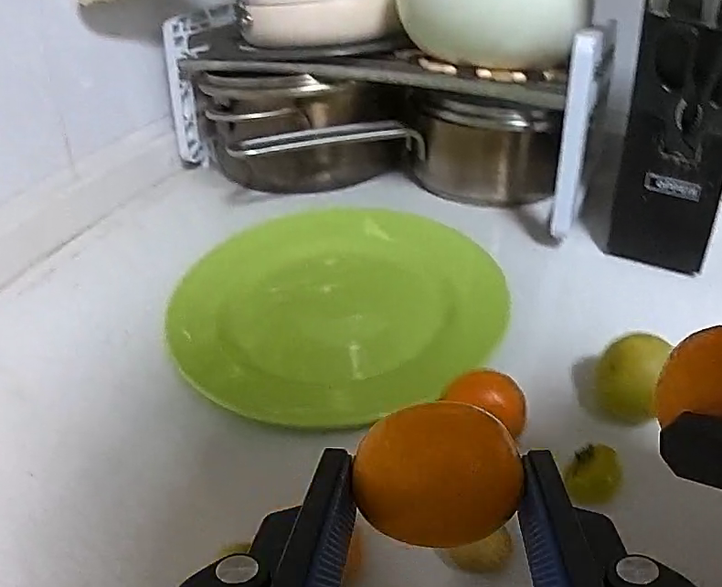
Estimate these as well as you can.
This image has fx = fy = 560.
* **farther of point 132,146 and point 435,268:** point 132,146
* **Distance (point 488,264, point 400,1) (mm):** 214
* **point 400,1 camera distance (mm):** 390
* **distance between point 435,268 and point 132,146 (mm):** 348
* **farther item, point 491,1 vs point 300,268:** point 300,268
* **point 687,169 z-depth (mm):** 359
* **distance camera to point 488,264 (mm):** 379
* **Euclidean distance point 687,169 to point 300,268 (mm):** 298
